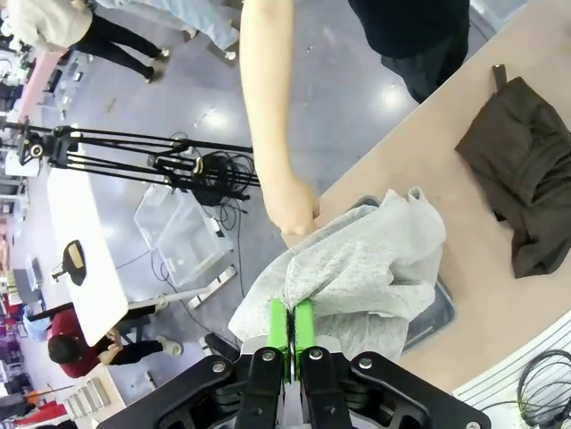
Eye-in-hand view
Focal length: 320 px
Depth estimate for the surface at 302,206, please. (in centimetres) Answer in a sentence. Seen from the camera, the surface at 302,206 lies at a depth of 46 centimetres.
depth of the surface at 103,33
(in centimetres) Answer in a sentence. The distance from the camera to the surface at 103,33 is 193 centimetres.
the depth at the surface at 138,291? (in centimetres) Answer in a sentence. The z-distance from the camera to the surface at 138,291 is 265 centimetres.
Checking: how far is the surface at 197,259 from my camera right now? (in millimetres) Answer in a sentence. The surface at 197,259 appears at a camera distance of 2205 millimetres.
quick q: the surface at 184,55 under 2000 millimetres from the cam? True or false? False.
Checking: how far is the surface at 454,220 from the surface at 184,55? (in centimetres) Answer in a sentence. The 3D distance between the surface at 454,220 and the surface at 184,55 comes to 250 centimetres.
